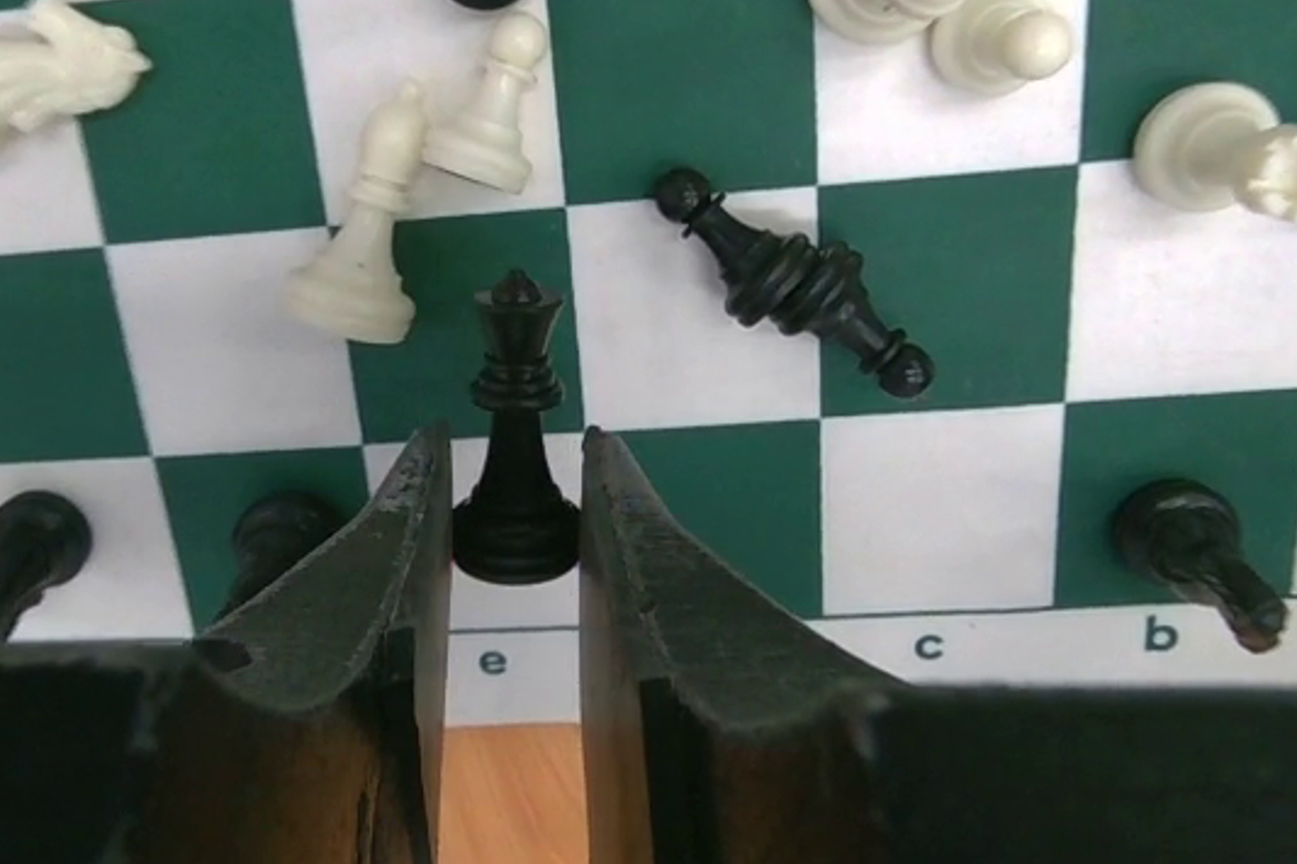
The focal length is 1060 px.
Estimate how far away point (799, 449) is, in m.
0.167
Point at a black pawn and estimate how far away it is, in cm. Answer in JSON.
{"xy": [1176, 519], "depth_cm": 15.7}
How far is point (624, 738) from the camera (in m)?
0.082
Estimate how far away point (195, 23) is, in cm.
15.4
